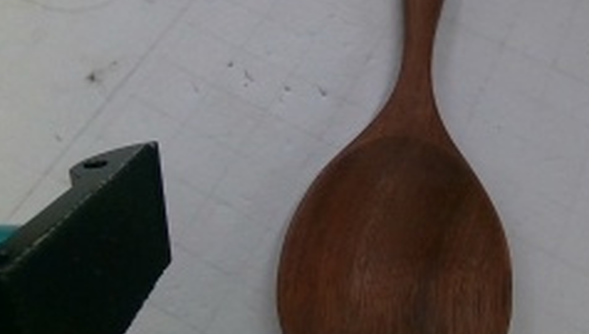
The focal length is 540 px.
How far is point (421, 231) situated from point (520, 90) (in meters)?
0.08

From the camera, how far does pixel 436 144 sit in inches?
7.37

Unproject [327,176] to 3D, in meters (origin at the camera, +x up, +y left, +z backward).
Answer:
(-0.003, -0.012, -0.185)

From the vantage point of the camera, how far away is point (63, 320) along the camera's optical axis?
0.233 ft

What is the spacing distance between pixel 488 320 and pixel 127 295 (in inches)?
4.74

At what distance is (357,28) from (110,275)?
17.0 cm

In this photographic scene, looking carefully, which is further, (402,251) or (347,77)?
(347,77)

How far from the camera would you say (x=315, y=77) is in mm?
214

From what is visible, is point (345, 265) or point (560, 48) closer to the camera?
point (345, 265)

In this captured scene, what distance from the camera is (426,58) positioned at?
20.2 centimetres

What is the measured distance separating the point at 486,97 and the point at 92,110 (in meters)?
0.15

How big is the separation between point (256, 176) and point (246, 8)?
0.08 m

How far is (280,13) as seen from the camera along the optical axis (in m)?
0.23

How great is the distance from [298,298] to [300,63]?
0.10 metres

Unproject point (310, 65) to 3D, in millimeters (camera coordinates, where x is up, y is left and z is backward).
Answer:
(41, -7, -216)

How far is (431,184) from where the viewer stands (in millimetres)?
182

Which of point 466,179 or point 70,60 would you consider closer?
point 466,179

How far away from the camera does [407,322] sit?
16.6 cm

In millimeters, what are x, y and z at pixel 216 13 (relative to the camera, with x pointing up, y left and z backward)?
(64, 32, -227)

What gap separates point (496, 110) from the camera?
20.8cm

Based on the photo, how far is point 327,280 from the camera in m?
0.17
